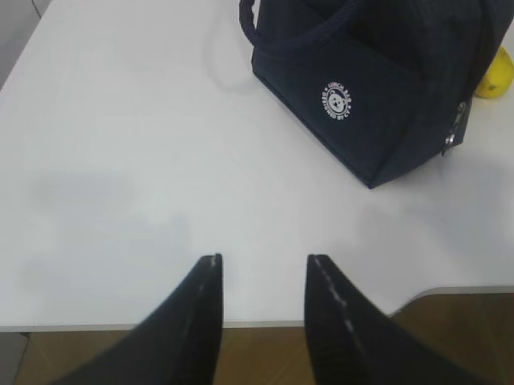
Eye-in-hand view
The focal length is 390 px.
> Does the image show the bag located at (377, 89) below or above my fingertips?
above
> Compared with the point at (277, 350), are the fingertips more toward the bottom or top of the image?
top
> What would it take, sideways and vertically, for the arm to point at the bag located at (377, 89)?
right by 84 millimetres; up by 33 millimetres
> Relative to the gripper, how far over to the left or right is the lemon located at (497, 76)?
right by 232 millimetres
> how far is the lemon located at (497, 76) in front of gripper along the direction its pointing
about 305 millimetres
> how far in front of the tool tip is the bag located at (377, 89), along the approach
about 196 millimetres
